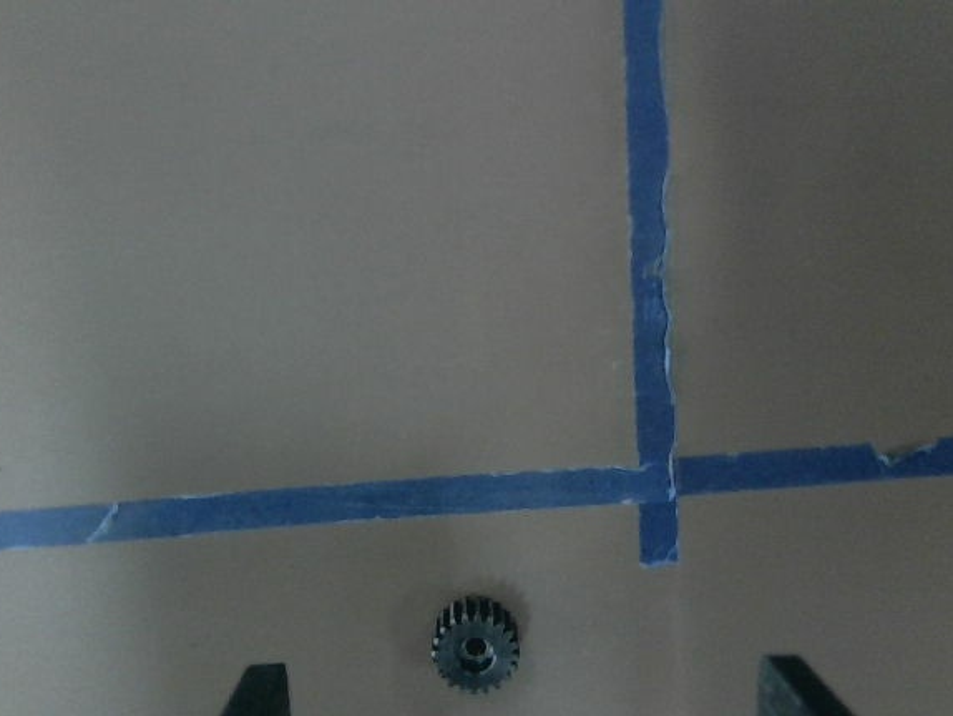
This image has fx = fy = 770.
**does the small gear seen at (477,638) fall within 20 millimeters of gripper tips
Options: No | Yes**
No

